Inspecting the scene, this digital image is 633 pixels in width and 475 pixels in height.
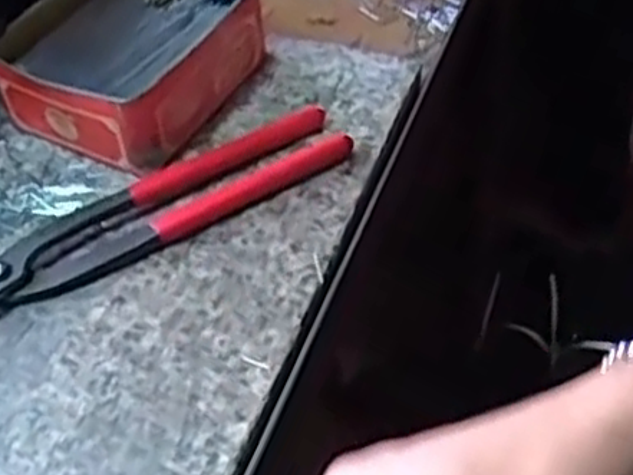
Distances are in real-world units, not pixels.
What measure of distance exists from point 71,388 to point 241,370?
0.070 metres

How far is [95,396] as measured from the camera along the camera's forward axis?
38.9 cm

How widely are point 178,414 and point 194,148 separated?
15.7cm

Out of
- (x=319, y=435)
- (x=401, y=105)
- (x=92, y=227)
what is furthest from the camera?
(x=319, y=435)

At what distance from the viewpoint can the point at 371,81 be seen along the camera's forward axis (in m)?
0.511

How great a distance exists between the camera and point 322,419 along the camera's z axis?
106.9cm

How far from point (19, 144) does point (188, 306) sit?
0.146m

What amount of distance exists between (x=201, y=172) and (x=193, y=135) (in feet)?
0.119

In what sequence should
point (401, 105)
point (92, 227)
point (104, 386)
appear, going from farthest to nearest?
point (401, 105) > point (92, 227) > point (104, 386)

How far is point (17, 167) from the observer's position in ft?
1.585

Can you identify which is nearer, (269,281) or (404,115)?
(269,281)

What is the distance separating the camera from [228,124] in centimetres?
49.5

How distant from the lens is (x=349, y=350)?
41.37 inches

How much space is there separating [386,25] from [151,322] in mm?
266

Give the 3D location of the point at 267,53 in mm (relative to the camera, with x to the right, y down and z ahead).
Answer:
(-27, -100, 521)

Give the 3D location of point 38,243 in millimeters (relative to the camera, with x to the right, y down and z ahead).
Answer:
(-124, 3, 427)

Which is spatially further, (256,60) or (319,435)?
(319,435)

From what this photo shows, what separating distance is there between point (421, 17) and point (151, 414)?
31.6 cm

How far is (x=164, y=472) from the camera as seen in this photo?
0.364m

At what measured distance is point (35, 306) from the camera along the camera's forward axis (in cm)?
42.2

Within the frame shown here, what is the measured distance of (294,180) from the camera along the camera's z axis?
463 mm

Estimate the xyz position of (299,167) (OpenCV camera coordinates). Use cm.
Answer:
(-0.8, -3.4, 46.2)
